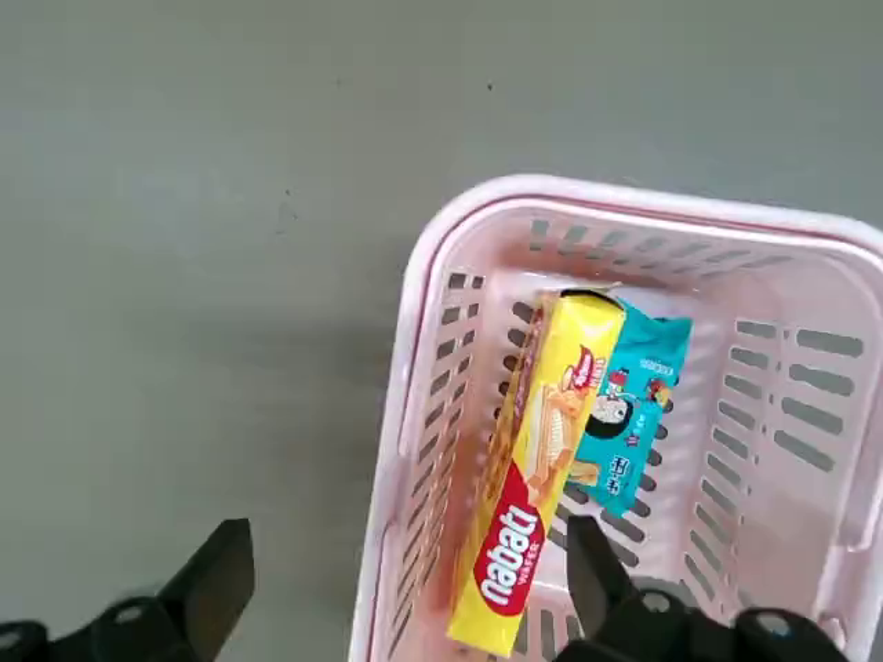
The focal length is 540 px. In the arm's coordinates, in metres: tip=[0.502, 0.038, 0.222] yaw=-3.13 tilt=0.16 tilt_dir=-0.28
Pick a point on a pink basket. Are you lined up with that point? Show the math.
Pink basket: pixel (755, 510)
Going straight down, the gripper lands at: (478, 391)
Gap right in the picture ≈ 0.146 m
Gap up in the picture ≈ -0.045 m
Picture right, in the arm's axes = (cos(yaw), sin(yaw)) = (cos(-3.13), sin(-3.13)) = (-1.000, -0.012)
Picture up, in the arm's axes = (-sin(yaw), cos(yaw)) = (0.012, -1.000)
Move = gap right × picture right + gap up × picture up = 0.146 × (-1.000, -0.012) + (-0.045) × (0.012, -1.000) = (-0.147, 0.043) m
Target = tip + move = (0.502, 0.038) + (-0.147, 0.043) = (0.355, 0.081) m
Distance to move = √((-0.147)² + 0.043²) = 0.153 m
Lined up (within 0.02 m)? 0.153 ≥ 0.02, so no
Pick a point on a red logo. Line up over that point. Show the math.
Red logo: pixel (504, 568)
Going straight down, the gripper lands at: (478, 391)
Gap right in the picture ≈ 0.021 m
Gap up in the picture ≈ -0.076 m
Picture right, in the arm's axes = (cos(yaw), sin(yaw)) = (cos(-3.13), sin(-3.13)) = (-1.000, -0.012)
Picture up, in the arm's axes = (-sin(yaw), cos(yaw)) = (0.012, -1.000)
Move = gap right × picture right + gap up × picture up = 0.021 × (-1.000, -0.012) + (-0.076) × (0.012, -1.000) = (-0.022, 0.076) m
Target = tip + move = (0.502, 0.038) + (-0.022, 0.076) = (0.480, 0.114) m
Distance to move = √((-0.022)² + 0.076²) = 0.079 m
Lined up before the move (within 0.02 m)? 0.079 ≥ 0.02, so no
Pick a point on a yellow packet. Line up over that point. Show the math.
Yellow packet: pixel (574, 327)
Going straight down, the gripper lands at: (478, 391)
Gap right in the picture ≈ 0.056 m
Gap up in the picture ≈ 0.049 m
Picture right, in the arm's axes = (cos(yaw), sin(yaw)) = (cos(-3.13), sin(-3.13)) = (-1.000, -0.012)
Picture up, in the arm's axes = (-sin(yaw), cos(yaw)) = (0.012, -1.000)
Move = gap right × picture right + gap up × picture up = 0.056 × (-1.000, -0.012) + 0.049 × (0.012, -1.000) = (-0.055, -0.050) m
Target = tip + move = (0.502, 0.038) + (-0.055, -0.050) = (0.447, -0.012) m
Distance to move = √((-0.055)² + (-0.050)²) = 0.074 m
Lined up before the move (within 0.02 m)? 0.074 ≥ 0.02, so no
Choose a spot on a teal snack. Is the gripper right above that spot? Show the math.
Teal snack: pixel (639, 382)
Going straight down, the gripper lands at: (478, 391)
Gap right in the picture ≈ 0.098 m
Gap up in the picture ≈ 0.013 m
Picture right, in the arm's axes = (cos(yaw), sin(yaw)) = (cos(-3.13), sin(-3.13)) = (-1.000, -0.012)
Picture up, in the arm's axes = (-sin(yaw), cos(yaw)) = (0.012, -1.000)
Move = gap right × picture right + gap up × picture up = 0.098 × (-1.000, -0.012) + 0.013 × (0.012, -1.000) = (-0.098, -0.014) m
Target = tip + move = (0.502, 0.038) + (-0.098, -0.014) = (0.404, 0.024) m
Distance to move = √((-0.098)² + (-0.014)²) = 0.099 m
Lined up (within 0.02 m)? 0.099 ≥ 0.02, so no
